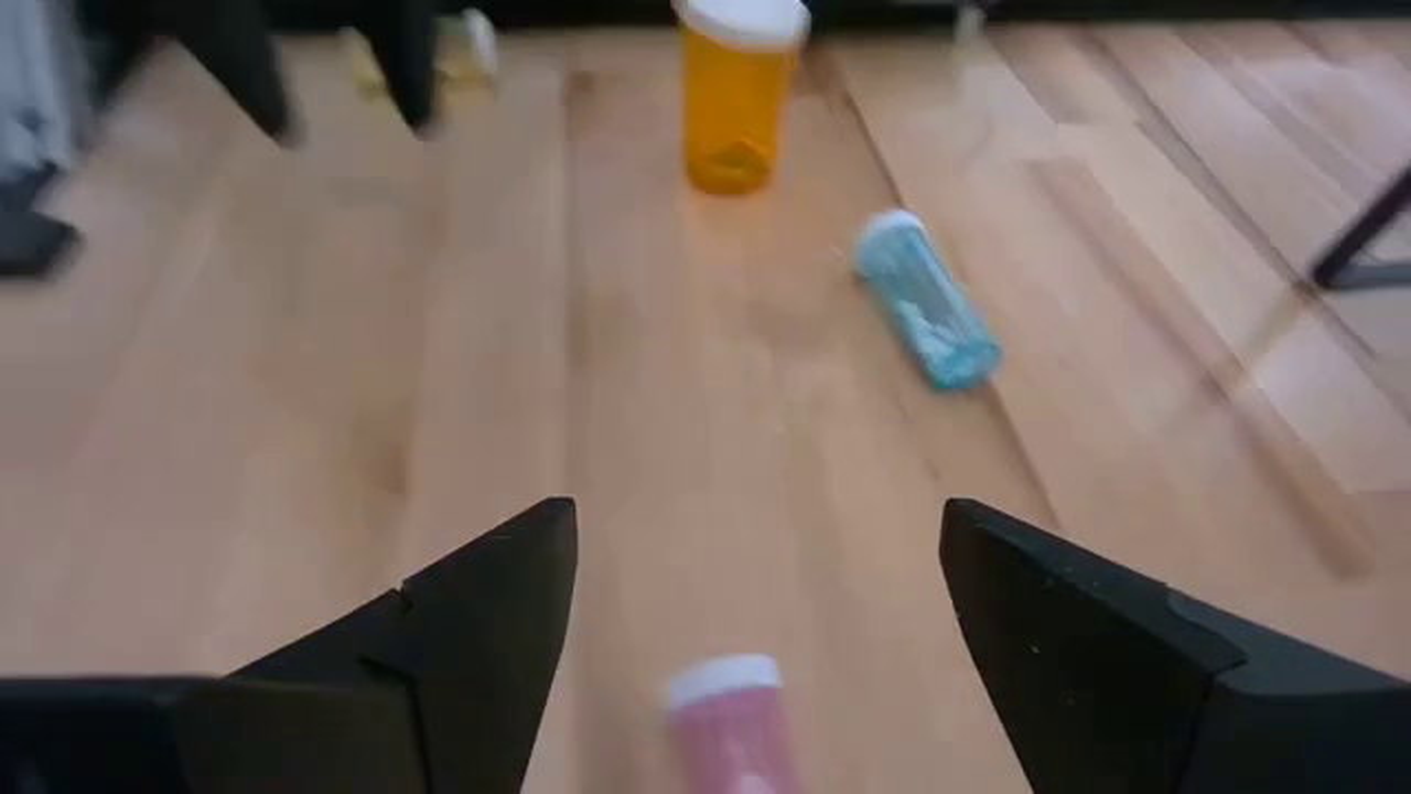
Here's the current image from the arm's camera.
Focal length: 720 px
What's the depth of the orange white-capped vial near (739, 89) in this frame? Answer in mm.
261 mm
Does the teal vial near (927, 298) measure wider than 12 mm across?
yes
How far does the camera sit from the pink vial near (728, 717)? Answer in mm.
152 mm
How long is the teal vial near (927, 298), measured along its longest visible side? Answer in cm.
6.7 cm
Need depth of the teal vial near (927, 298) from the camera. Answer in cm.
23.9 cm
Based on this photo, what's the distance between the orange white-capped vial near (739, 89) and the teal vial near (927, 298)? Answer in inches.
4.1 in
